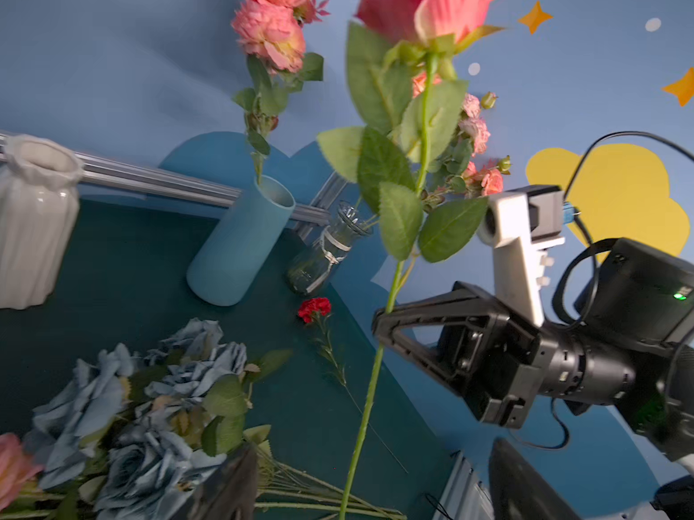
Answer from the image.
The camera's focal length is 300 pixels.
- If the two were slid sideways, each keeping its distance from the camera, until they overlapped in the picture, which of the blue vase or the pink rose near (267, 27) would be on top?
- The pink rose
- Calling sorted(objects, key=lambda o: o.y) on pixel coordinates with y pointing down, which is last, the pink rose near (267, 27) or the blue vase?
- The blue vase
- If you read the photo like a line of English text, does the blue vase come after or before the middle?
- Before
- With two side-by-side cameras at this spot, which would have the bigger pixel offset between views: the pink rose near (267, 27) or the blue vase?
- The pink rose
